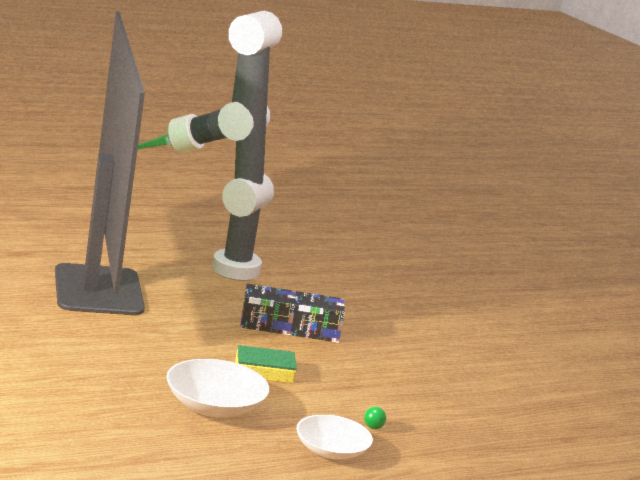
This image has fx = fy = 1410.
The range from the camera to the bowl at [217, 387] is 2.51 m.
The actual distance between the ball at [375, 417] and the monitor at [110, 197] is close to 0.69 m.
From where the picture was taken, the monitor at [110, 197] is about 2.73 m away.
Between the sponge at [268, 362] and the spot at pixel [232, 238], the one more in the foreground is the sponge at [268, 362].
Depth-wise, of the ball at [375, 417] and the spot at pixel [49, 61], the nearer is the ball at [375, 417].
Looking through the camera, the spot at pixel [317, 443] is about 2.39 m away.
